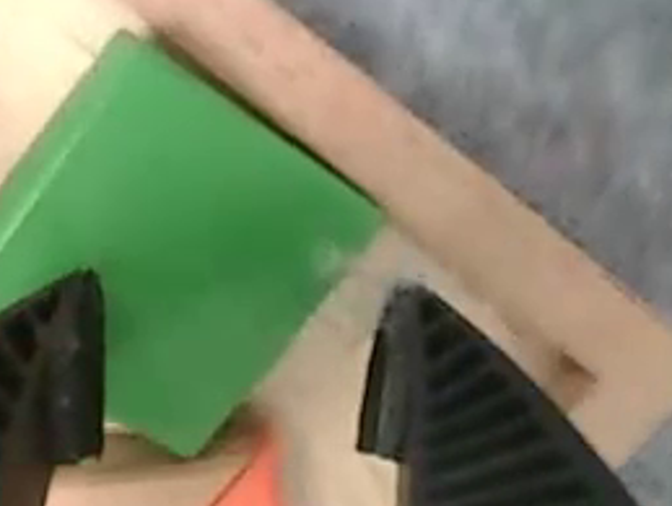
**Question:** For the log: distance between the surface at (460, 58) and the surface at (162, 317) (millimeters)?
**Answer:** 46

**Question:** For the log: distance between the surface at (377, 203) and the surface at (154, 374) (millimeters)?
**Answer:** 31

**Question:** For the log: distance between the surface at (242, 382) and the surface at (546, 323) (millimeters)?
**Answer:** 36

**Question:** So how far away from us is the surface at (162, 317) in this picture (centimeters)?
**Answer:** 12.9

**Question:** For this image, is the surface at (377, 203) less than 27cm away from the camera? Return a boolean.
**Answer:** true

